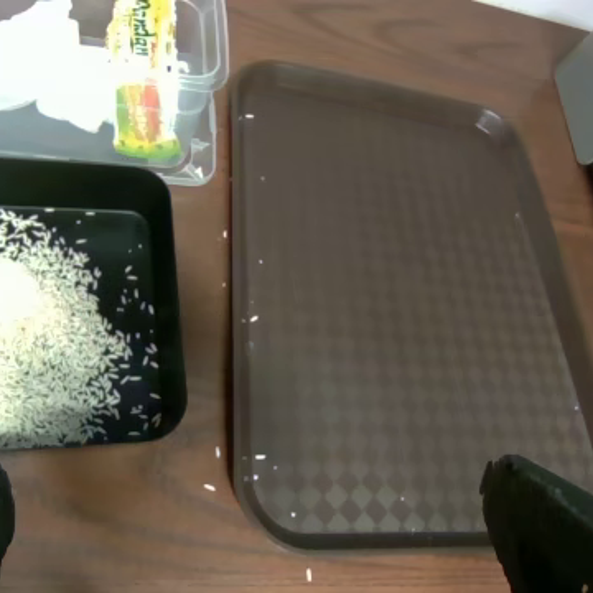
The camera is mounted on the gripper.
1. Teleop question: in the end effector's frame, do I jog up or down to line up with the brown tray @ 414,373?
Down
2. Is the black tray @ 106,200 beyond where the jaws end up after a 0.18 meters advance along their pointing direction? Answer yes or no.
Yes
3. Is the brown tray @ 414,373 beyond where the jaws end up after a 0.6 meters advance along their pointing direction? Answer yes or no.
No
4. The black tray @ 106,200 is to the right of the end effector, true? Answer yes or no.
No
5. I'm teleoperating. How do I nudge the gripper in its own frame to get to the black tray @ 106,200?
0.098 meters left, 0.033 meters down and 0.302 meters forward
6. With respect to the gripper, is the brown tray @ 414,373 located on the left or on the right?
Right
